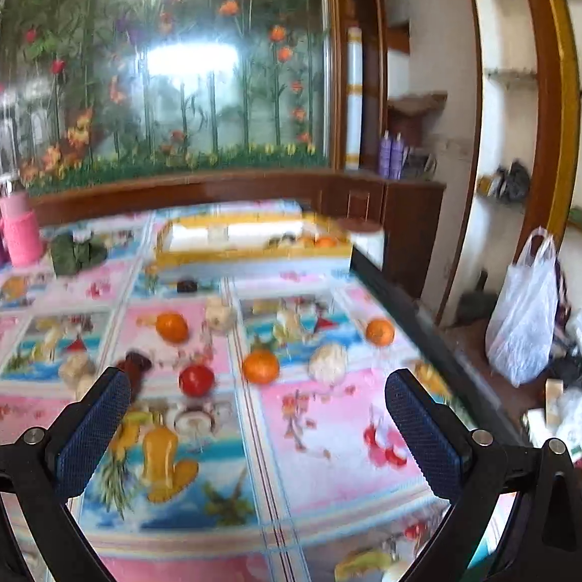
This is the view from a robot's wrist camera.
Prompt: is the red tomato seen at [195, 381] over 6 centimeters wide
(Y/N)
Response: N.

